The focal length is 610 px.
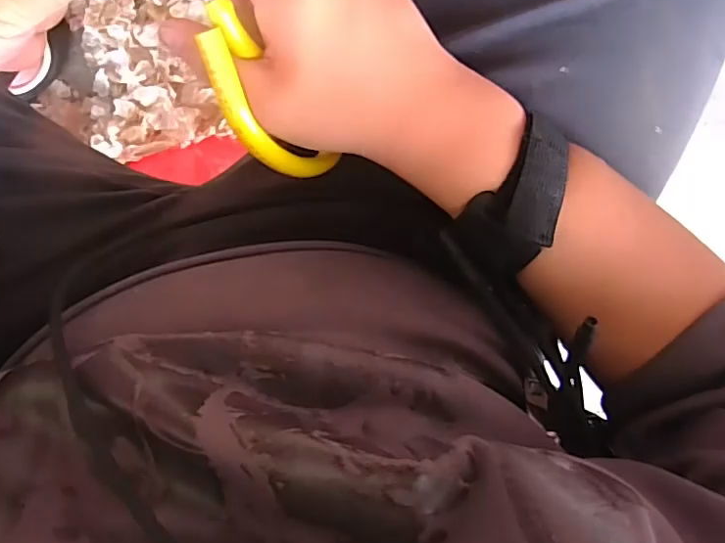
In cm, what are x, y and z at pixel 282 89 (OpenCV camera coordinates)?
(-2.9, -7.2, 22.7)

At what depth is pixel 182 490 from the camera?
7.01 inches

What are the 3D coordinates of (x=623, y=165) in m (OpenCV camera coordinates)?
(0.135, -0.056, 0.286)

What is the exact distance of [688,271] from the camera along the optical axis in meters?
0.25

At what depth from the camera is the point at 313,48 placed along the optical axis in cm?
22.1

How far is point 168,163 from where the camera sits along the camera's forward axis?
0.59m

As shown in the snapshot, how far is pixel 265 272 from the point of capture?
0.24m

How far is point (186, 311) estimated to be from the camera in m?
0.23

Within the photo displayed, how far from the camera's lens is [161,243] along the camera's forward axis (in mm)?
295

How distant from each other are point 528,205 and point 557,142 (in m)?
0.04

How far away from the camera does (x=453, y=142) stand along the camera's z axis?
0.24 metres

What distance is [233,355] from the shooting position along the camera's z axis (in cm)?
20.5

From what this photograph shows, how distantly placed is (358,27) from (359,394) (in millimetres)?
139

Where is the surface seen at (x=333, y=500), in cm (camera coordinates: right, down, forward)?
(-0.7, 6.3, 15.9)
